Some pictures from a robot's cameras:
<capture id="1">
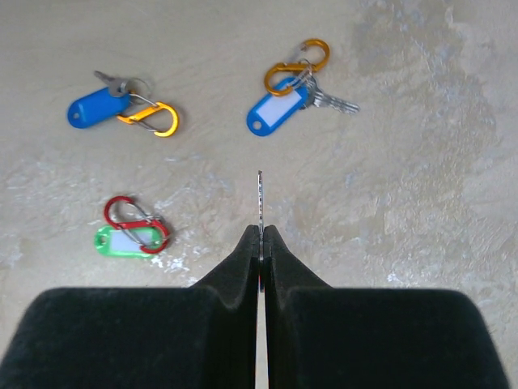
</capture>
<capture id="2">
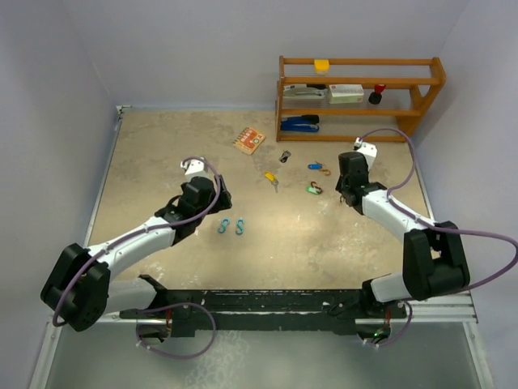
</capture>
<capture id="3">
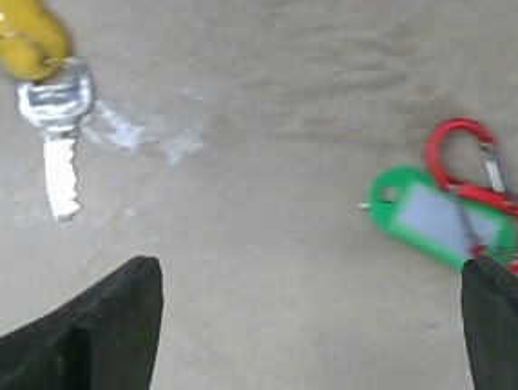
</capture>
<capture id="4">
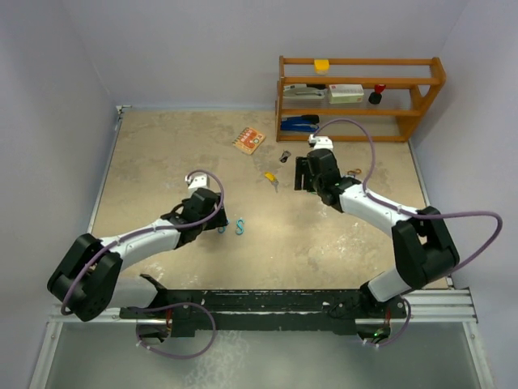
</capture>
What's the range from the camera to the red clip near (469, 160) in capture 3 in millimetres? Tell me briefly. Its depth is about 221 millimeters.
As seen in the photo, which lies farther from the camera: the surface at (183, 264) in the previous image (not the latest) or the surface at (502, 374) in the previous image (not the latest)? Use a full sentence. The surface at (183, 264) in the previous image (not the latest) sits farther back.
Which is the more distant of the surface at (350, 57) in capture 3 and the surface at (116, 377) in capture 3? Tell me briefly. That would be the surface at (350, 57) in capture 3.
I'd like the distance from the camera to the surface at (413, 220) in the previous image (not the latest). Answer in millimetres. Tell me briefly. It's about 221 millimeters away.
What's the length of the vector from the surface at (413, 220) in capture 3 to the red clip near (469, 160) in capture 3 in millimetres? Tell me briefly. roughly 26 millimeters
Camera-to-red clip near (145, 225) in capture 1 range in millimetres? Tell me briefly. 218 millimeters from the camera.
